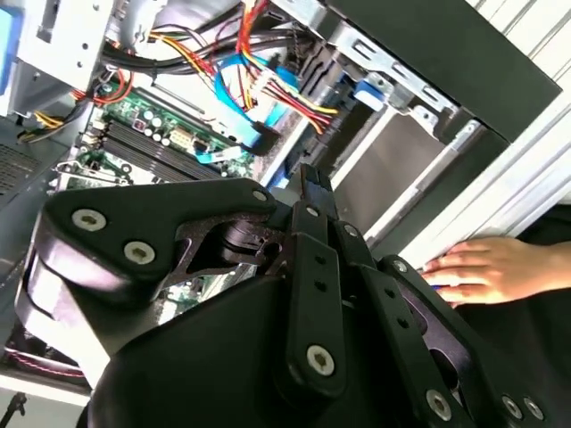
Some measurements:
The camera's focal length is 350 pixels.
<question>From the camera, how far is point (x=57, y=102) in inches? Number only.</question>
<answer>13.5</answer>
<question>Which of the two, point (x=318, y=102) or point (x=544, y=168), is further from the camera?</question>
<answer>point (x=544, y=168)</answer>
<question>Need depth of point (x=227, y=253) from the camera. Give it in inches. Number only.</question>
<answer>4.3</answer>
<question>Determine whether point (x=465, y=146) is positioned farther from the camera than point (x=119, y=288). True or false?</question>
<answer>True</answer>
<question>If you stretched a string from point (x=465, y=146) straight to point (x=318, y=102), how long would it be in inches? Number only.</question>
<answer>3.5</answer>
<question>dist point (x=57, y=102) to point (x=119, y=288) in inches? Number only.</question>
<answer>14.0</answer>
<question>distance camera point (x=444, y=135)
Give it in inches. Number only.</question>
<answer>8.0</answer>
